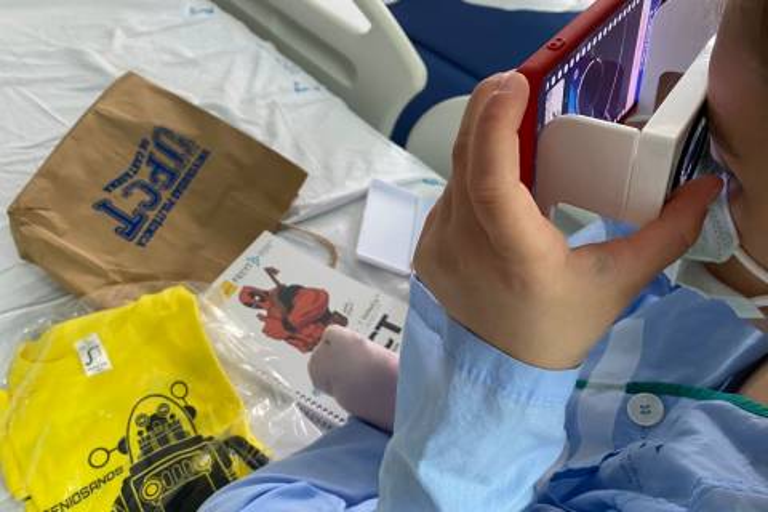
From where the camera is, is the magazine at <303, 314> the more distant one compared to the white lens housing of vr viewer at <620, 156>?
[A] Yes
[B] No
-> A
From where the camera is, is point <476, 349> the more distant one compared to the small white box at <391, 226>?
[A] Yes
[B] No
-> B
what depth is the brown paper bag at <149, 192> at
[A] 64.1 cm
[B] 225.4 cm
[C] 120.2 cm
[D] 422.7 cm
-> C
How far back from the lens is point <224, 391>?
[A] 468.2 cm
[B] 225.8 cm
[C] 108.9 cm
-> C
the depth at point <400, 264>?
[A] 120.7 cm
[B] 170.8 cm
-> A
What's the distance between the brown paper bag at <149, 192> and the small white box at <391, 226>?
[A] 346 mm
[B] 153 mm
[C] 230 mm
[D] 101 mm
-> C
